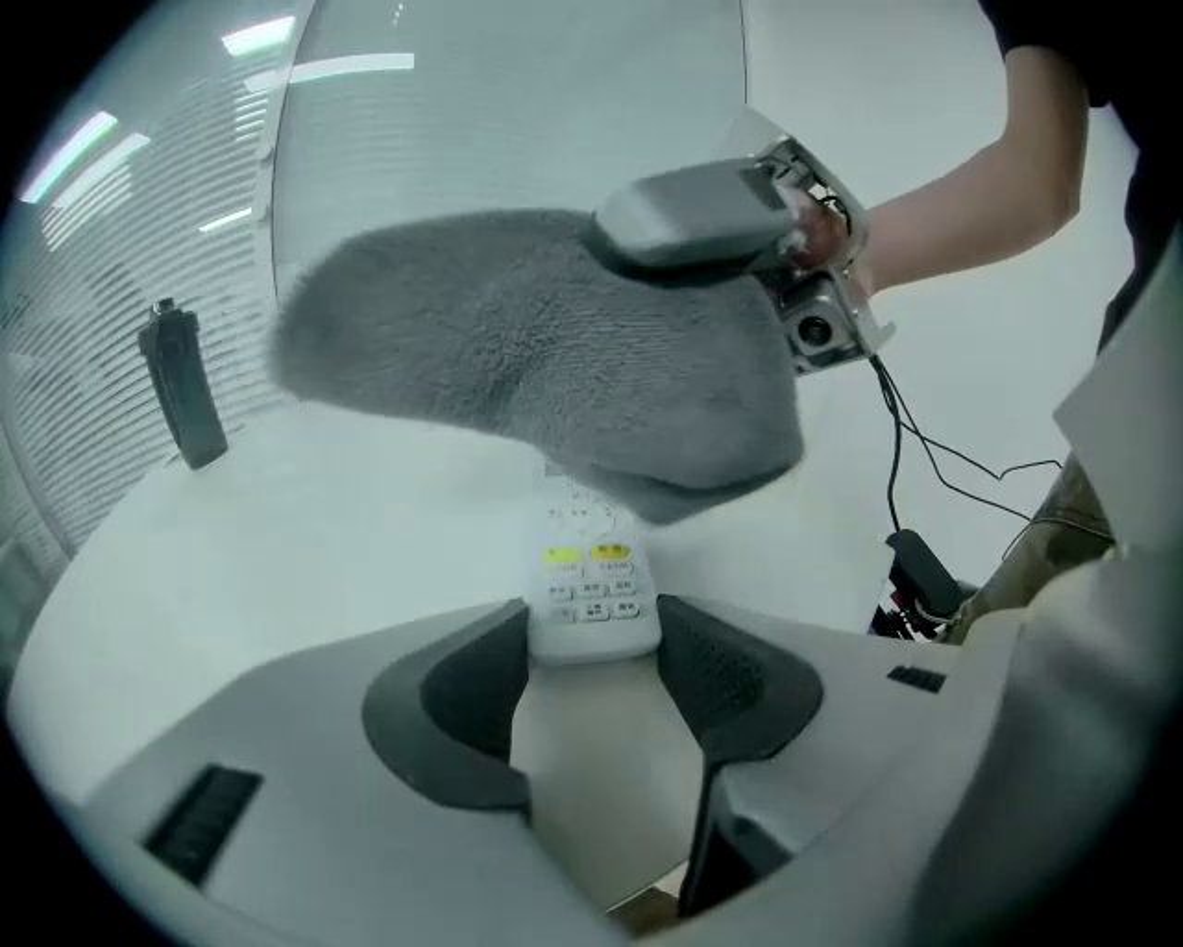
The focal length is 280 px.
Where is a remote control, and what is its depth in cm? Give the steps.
Position in the image: (590, 578)
Edge pixels: (533, 569), (649, 569)
Apparent span = 649 - 533 = 116 px
True span: about 3.3 cm
Depth = focal length * true span / apparent span = 280 * 3.3 / 116 = 8.0 cm
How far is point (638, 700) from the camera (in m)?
0.085
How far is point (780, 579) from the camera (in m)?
0.129
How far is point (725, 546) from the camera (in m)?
0.150
